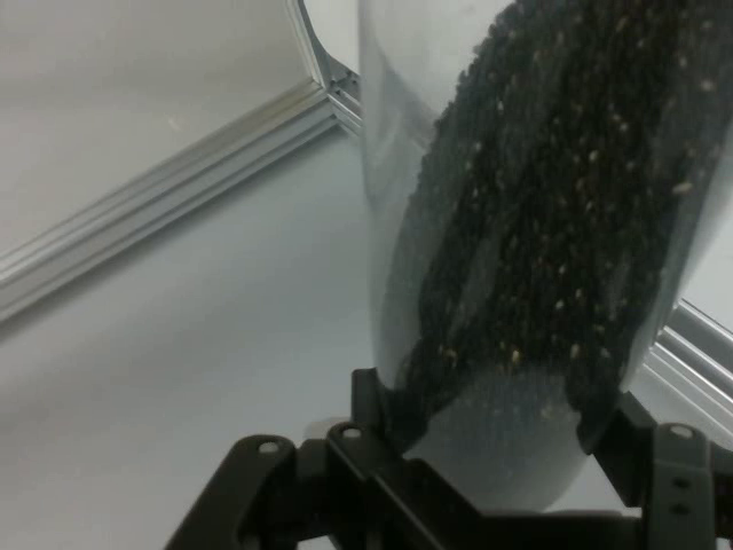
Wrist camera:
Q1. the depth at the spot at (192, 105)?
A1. That's 108.6 cm.

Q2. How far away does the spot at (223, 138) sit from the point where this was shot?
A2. I'd say 95.0 cm.

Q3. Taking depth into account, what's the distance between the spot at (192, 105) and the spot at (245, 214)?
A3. approx 27.7 cm

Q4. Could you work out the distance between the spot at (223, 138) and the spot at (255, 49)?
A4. Somewhere around 27.1 cm.

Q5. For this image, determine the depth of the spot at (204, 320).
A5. The spot at (204, 320) sits about 80.9 cm away.

